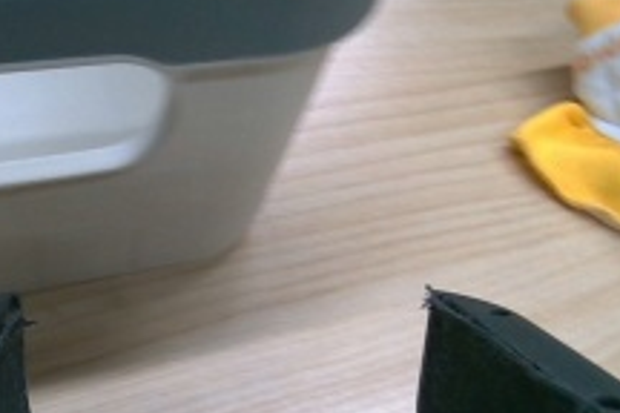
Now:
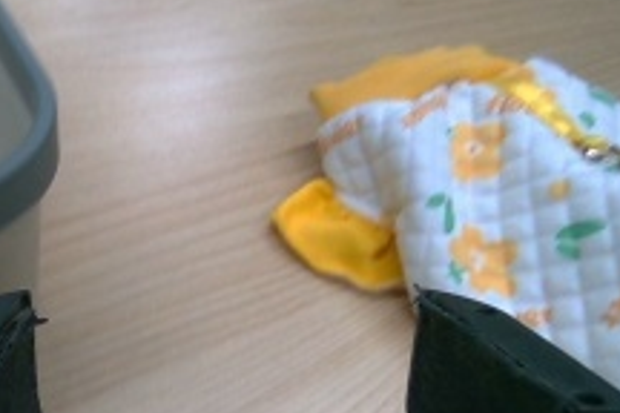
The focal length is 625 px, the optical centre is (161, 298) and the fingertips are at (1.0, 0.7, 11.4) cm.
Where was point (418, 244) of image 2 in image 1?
out of view
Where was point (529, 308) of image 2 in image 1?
out of view
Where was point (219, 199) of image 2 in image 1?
[448, 113]
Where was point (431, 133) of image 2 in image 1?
out of view
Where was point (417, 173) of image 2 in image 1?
out of view
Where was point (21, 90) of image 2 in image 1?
out of view
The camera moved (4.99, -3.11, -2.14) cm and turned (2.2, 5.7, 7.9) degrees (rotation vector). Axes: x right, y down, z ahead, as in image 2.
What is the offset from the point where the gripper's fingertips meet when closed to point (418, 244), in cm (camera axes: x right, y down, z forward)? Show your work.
Same point in image 1: out of view, so can't triangulate
Depth ≈ 22.5 cm
Right of the camera = (x - centre x) * depth / focal length = (418 - 161) * 22.5 / 625 = 9.3 cm
Down from the camera = (y - centre y) * depth / focal length = (244 - 298) * 22.5 / 625 = -1.9 cm
From the fingertips = (right, down, depth) - fingertips = (9.3, -1.9, 22.5) - (1.0, 0.7, 11.4) = (8.3, -2.6, 11.1) cm
Is that point where the fingertips would close? no
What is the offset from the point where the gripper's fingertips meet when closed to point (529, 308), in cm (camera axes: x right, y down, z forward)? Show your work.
Same point in image 1: out of view, so can't triangulate
Depth ≈ 21.5 cm
Right of the camera = (x - centre x) * depth / focal length = (529 - 161) * 21.5 / 625 = 12.7 cm
Down from the camera = (y - centre y) * depth / focal length = (308 - 298) * 21.5 / 625 = 0.3 cm
From the fingertips = (right, down, depth) - fingertips = (12.7, 0.3, 21.5) - (1.0, 0.7, 11.4) = (11.7, -0.4, 10.1) cm
Is that point where the fingertips would close? no
